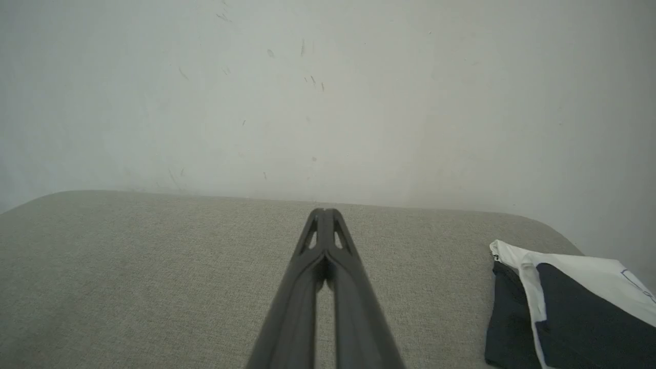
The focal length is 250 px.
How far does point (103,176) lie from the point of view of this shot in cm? roughly 71.9 centimeters
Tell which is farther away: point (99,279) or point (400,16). point (400,16)
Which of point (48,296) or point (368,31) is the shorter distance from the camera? point (48,296)
